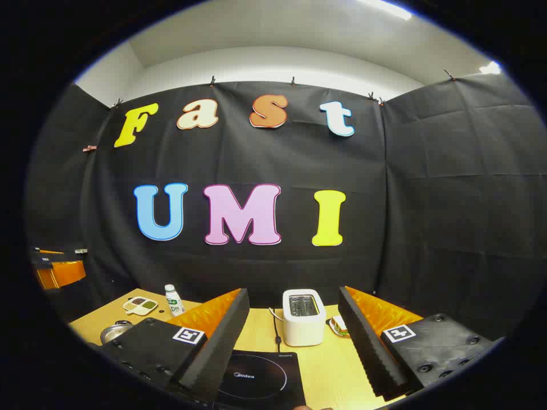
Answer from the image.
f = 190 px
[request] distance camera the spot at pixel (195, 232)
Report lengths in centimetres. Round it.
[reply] 85 cm
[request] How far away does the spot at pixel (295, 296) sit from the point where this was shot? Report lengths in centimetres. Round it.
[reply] 57 cm
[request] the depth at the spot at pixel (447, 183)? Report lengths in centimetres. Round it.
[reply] 56 cm
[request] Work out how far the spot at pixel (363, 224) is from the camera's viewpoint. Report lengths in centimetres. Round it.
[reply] 91 cm
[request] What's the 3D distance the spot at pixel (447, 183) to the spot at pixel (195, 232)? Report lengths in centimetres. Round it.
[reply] 126 cm
